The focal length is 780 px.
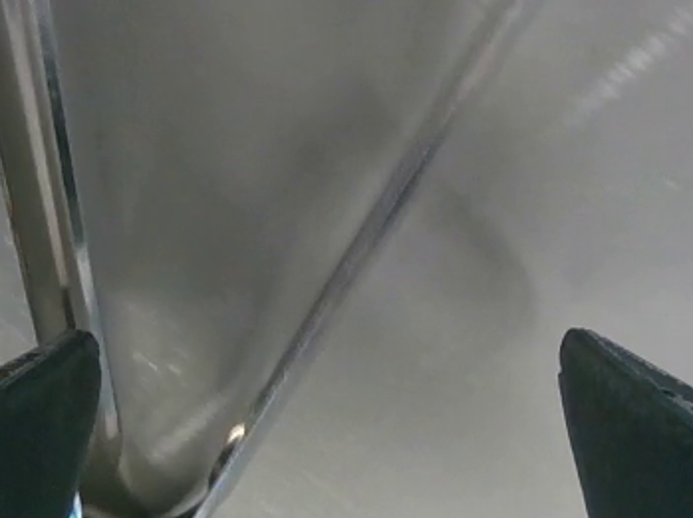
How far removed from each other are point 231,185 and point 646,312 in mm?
91

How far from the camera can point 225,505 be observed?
185 mm

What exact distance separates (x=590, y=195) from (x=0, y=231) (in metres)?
0.118

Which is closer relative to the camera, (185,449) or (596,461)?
(596,461)

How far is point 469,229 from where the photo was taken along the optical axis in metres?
0.156

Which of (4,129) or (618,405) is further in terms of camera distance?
(4,129)

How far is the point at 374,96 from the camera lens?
14.5 cm

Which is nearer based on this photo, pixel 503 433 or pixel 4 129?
pixel 4 129

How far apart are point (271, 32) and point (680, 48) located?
0.247ft

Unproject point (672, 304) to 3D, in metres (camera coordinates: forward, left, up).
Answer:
(0.164, -0.069, -0.010)

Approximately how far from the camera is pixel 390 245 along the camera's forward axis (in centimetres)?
15.8

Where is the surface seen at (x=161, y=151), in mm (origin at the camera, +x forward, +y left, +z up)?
(150, 36, 21)

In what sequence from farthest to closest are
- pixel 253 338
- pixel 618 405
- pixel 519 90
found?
pixel 253 338 > pixel 519 90 > pixel 618 405

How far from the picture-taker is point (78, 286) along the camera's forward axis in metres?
0.161

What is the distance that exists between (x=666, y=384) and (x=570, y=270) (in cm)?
4.9

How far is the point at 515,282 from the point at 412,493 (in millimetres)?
58

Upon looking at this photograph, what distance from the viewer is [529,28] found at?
140mm

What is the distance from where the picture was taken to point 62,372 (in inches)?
5.09

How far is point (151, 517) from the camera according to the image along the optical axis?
0.186 metres

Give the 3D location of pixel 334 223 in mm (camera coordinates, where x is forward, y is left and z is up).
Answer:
(156, 2, 7)

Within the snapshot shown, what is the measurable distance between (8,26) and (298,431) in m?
0.102

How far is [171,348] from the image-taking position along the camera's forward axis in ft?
0.549

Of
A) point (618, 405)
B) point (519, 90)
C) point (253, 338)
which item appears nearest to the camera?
point (618, 405)
